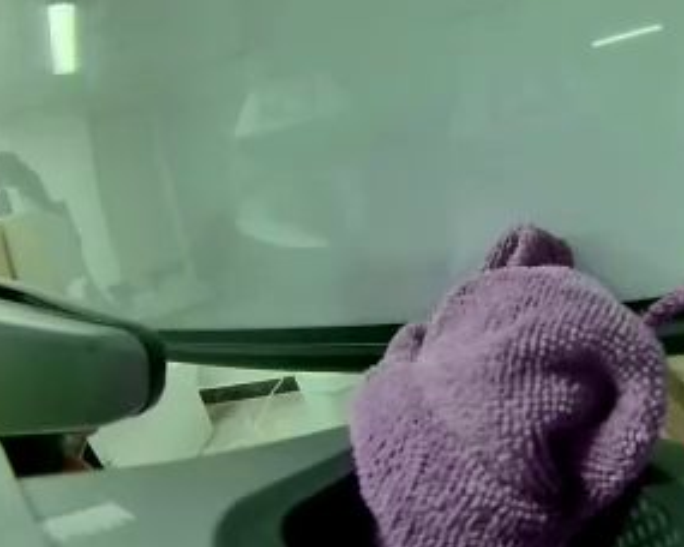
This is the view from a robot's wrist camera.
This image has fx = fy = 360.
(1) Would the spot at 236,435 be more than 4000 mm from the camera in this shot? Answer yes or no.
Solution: no
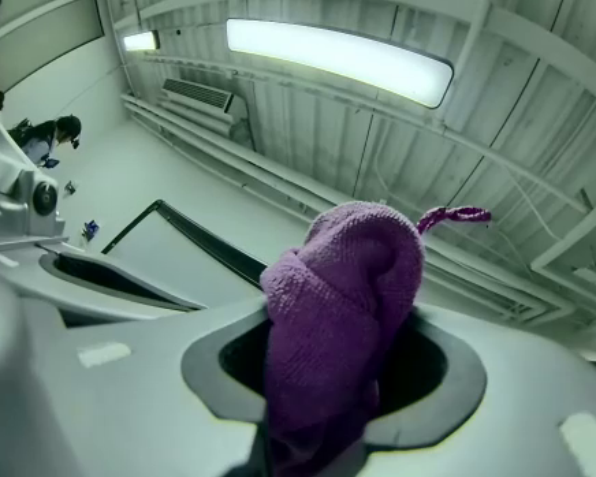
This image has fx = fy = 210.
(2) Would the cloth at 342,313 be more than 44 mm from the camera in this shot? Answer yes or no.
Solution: yes
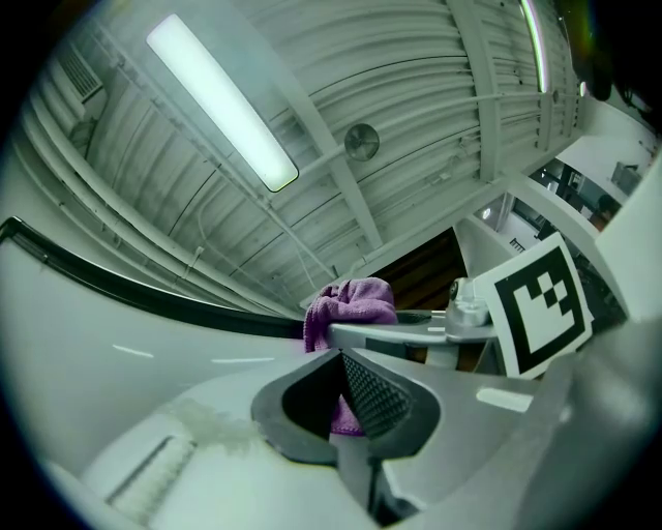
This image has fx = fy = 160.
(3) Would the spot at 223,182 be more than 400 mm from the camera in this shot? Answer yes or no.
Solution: yes
